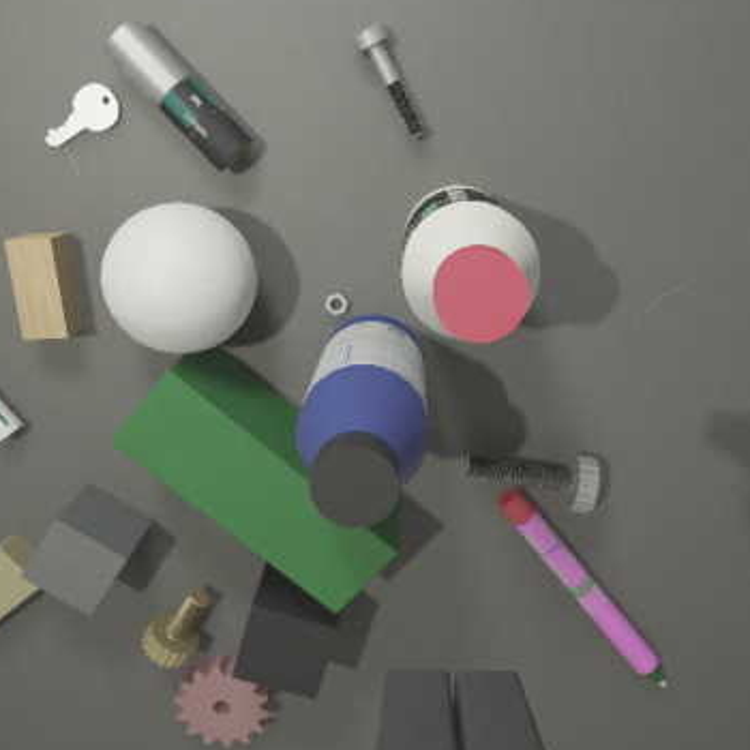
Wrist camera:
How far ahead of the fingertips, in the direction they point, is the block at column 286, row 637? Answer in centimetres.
About 22.9 cm
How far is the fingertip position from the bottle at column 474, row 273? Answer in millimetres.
About 155 mm
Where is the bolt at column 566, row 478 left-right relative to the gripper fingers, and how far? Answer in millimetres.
82 mm to the right
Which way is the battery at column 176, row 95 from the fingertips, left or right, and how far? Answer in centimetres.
9.9 cm to the left
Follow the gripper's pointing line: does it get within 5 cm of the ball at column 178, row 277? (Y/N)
N
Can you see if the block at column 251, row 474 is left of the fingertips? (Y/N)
Y
